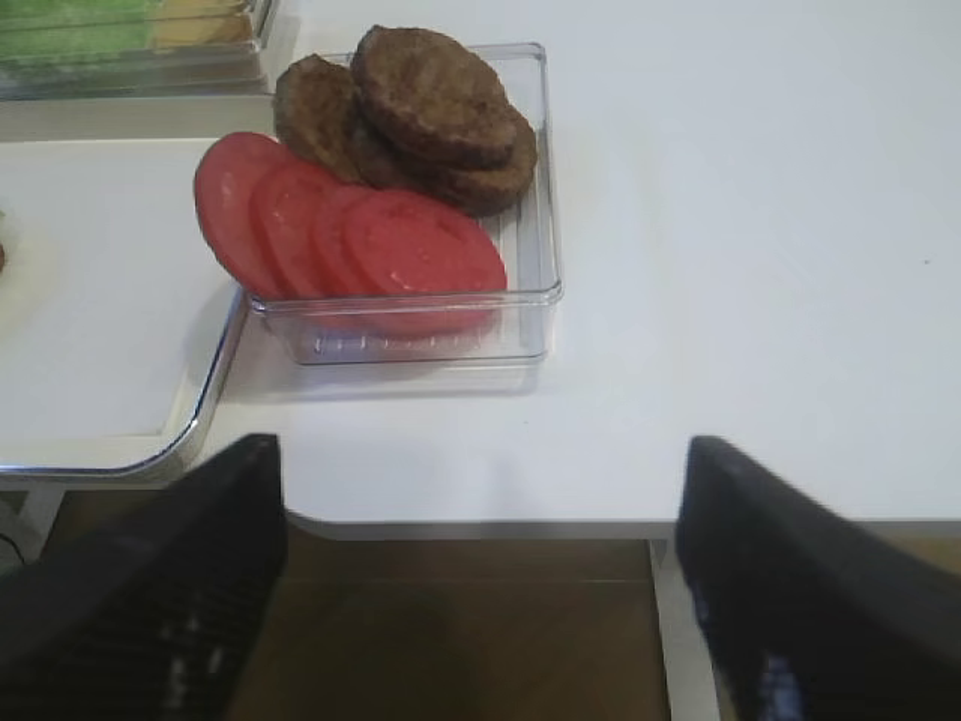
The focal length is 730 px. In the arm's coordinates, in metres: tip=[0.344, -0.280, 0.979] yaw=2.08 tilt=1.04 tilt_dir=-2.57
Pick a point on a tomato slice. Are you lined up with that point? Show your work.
Tomato slice: at (289, 194)
Spot straight below the gripper: (526, 702)
Error right in the picture ≈ -0.096 m
Error up in the picture ≈ 0.196 m
Picture right, in the arm's axes = (cos(yaw), sin(yaw)) = (cos(2.08), sin(2.08)) = (-0.487, 0.873)
Picture up, in the arm's axes = (-sin(yaw), cos(yaw)) = (-0.873, -0.487)
Move = error right · picture right + error up · picture up = -0.096 · (-0.487, 0.873) + 0.196 · (-0.873, -0.487) = (-0.124, -0.179) m
New position = tip + move = (0.344, -0.280) + (-0.124, -0.179) = (0.220, -0.459) m
Distance to move = √((-0.124)² + (-0.179)²) = 0.218 m
Lined up (within 0.02 m)? 0.218 ≥ 0.02, so no
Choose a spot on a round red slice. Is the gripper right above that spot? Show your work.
Round red slice: at (237, 158)
Spot straight below the gripper: (526, 702)
Error right in the picture ≈ -0.115 m
Error up in the picture ≈ 0.200 m
Picture right, in the arm's axes = (cos(yaw), sin(yaw)) = (cos(2.08), sin(2.08)) = (-0.487, 0.873)
Picture up, in the arm's axes = (-sin(yaw), cos(yaw)) = (-0.873, -0.487)
Move = error right · picture right + error up · picture up = -0.115 · (-0.487, 0.873) + 0.200 · (-0.873, -0.487) = (-0.119, -0.198) m
New position = tip + move = (0.344, -0.280) + (-0.119, -0.198) = (0.225, -0.478) m
Distance to move = √((-0.119)² + (-0.198)²) = 0.231 m
Lined up (within 0.02 m)? 0.231 ≥ 0.02, so no
